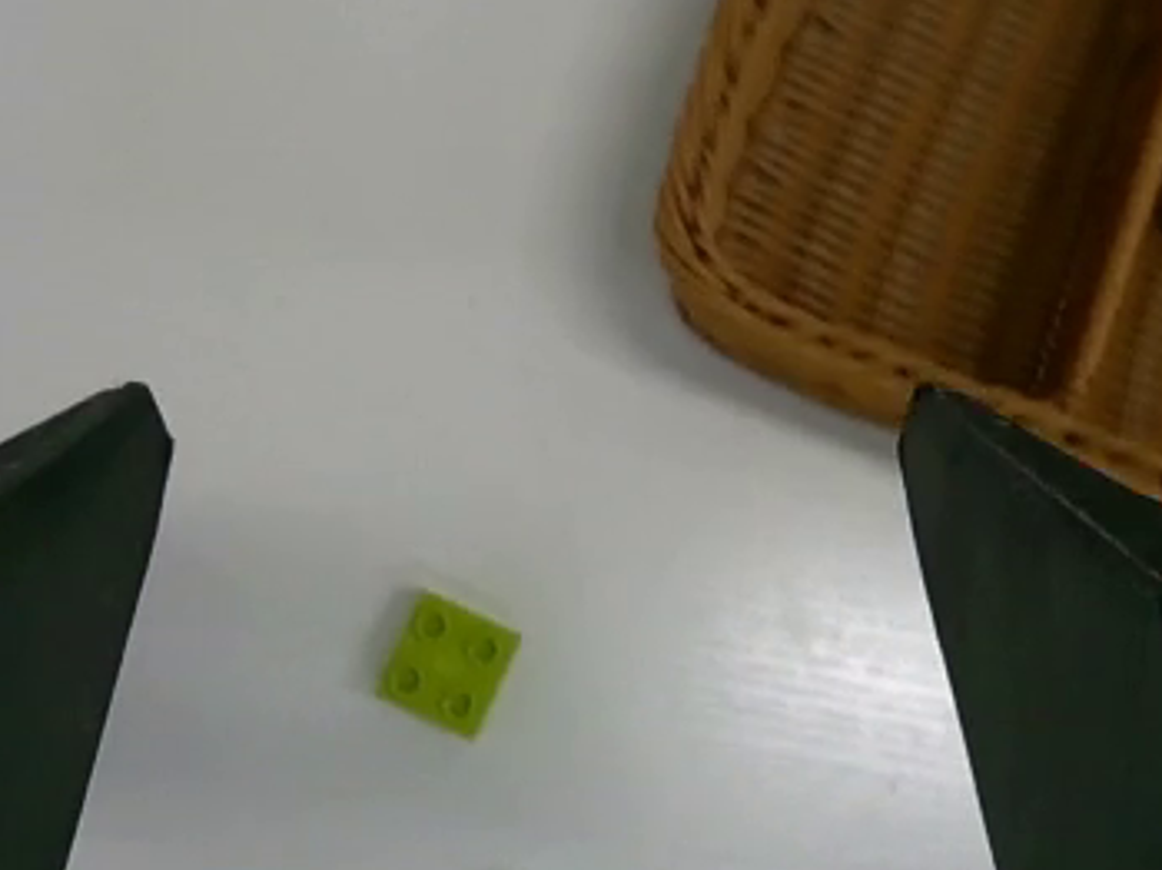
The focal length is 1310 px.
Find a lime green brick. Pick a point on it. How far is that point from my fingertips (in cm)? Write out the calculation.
Where the fingertips would meet: at (527, 419), depth ~ 14.9 cm
Lime green brick: at (453, 655), depth ~ 36.1 cm
Ahead = object depth - fingertip depth = 36.1 - 14.9 = 21.2 cm
Right of the fingertips ~ -3.0 cm
Down from the fingertips ~ 9.2 cm
Distance = sqrt(ahead**2 + right**2 + down**2) = sqrt(21.2**2 + (-3.0)**2 + 9.2**2) = 23.3 cm
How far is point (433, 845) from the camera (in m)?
0.364
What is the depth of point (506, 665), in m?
0.362
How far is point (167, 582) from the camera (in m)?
0.383
